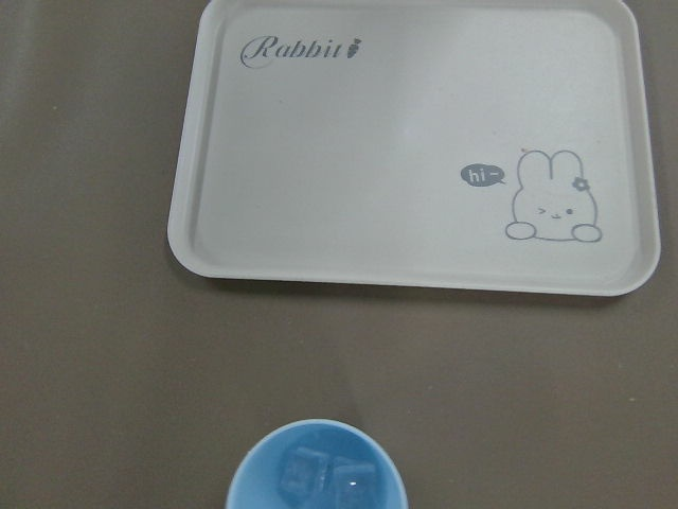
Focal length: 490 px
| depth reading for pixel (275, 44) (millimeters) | 360 |
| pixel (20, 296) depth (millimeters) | 322 |
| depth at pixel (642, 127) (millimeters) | 327 |
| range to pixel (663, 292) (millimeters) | 300 |
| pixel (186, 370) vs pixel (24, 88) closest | pixel (186, 370) |
